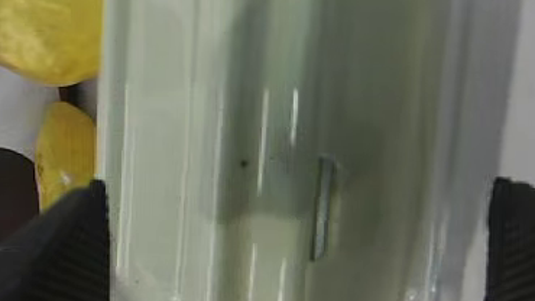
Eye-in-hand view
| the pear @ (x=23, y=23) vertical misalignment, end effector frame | Down: 3.8 cm |
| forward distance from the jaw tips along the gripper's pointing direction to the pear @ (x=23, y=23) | 20.8 cm |
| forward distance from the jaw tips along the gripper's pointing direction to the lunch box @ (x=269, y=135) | 0.9 cm |
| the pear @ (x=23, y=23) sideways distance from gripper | Left: 11.9 cm |
